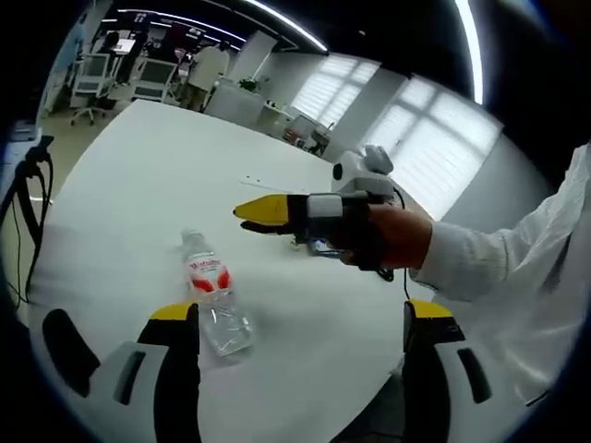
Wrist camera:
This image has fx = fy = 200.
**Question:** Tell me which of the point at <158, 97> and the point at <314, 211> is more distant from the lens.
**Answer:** Probably the point at <158, 97>.

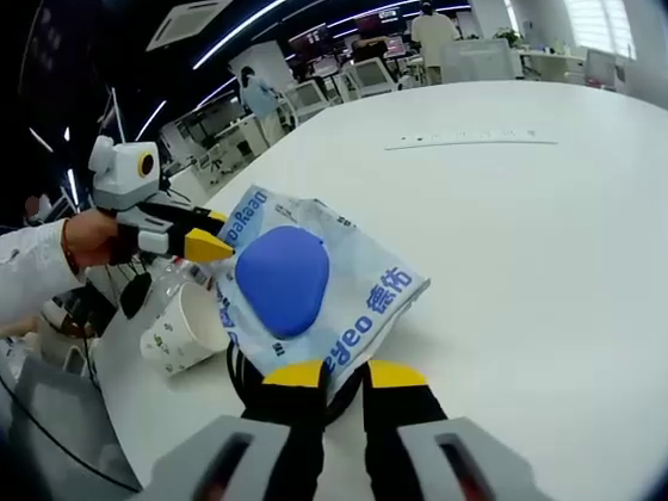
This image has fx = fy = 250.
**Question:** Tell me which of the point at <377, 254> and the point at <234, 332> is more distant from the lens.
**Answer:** Probably the point at <234, 332>.

